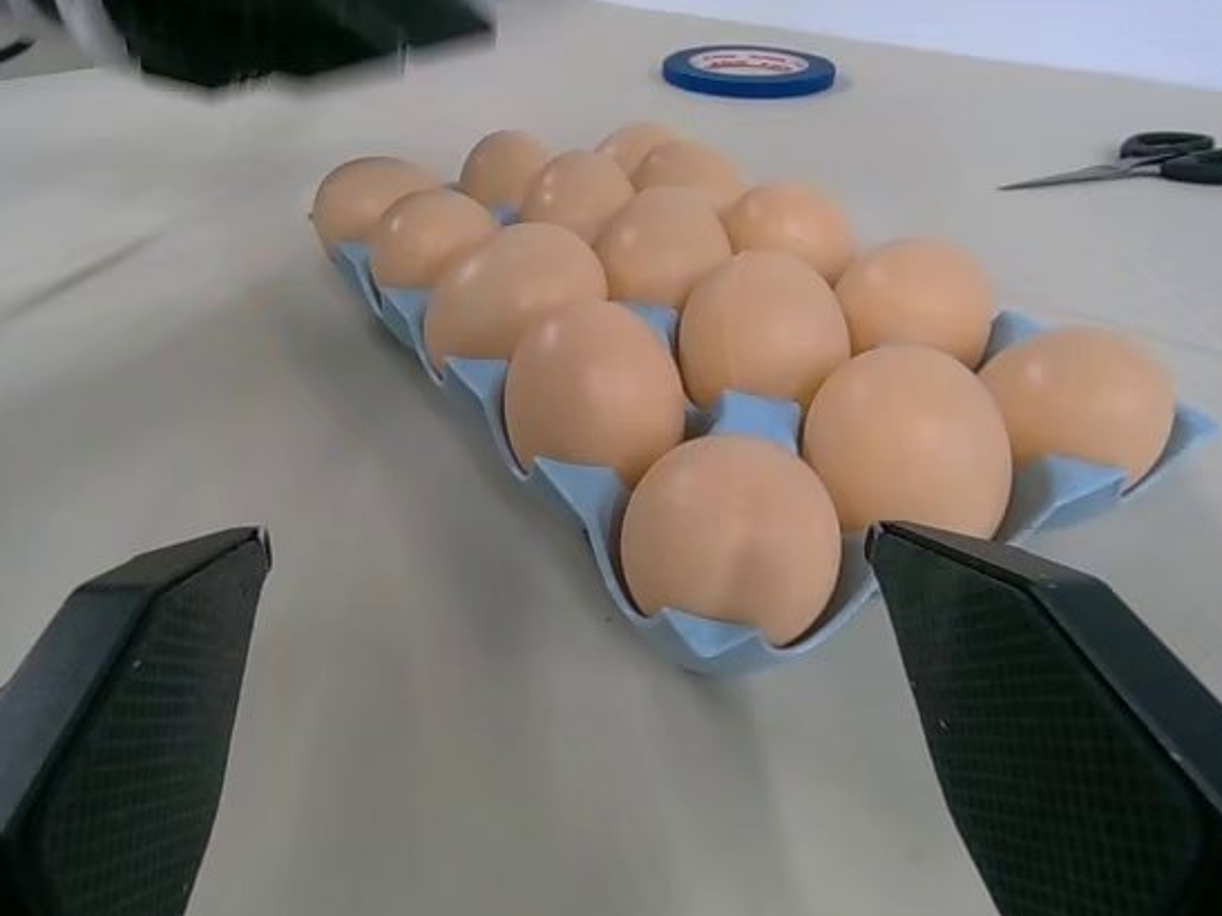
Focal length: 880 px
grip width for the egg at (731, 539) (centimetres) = 4
